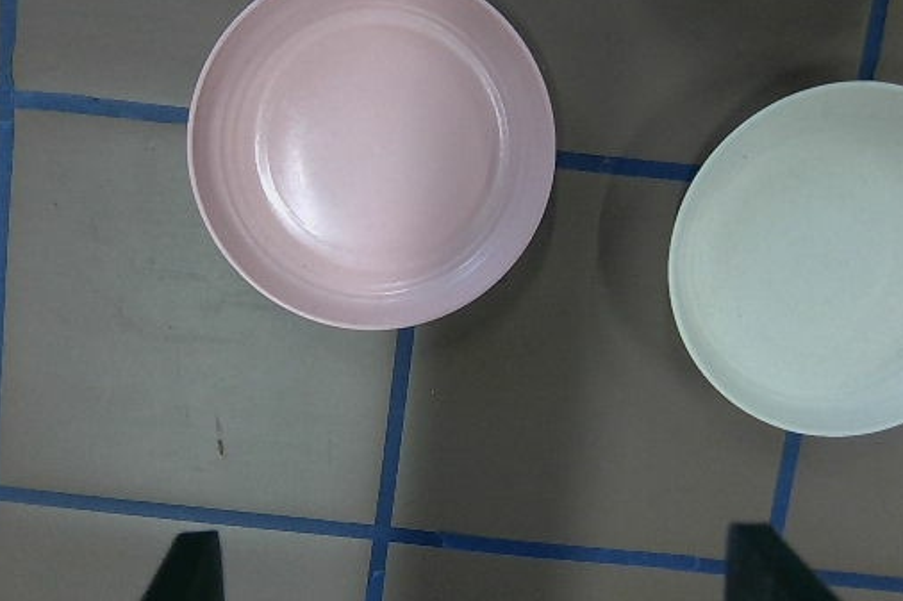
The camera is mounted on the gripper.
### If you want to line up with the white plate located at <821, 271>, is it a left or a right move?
Right.

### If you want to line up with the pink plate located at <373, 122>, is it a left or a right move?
Left.

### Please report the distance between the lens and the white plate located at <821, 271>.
48.1 cm.

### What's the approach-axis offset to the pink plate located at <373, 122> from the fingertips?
32.5 cm.

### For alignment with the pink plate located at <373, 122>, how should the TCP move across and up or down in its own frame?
Left by 3.0 cm, up by 9.7 cm.

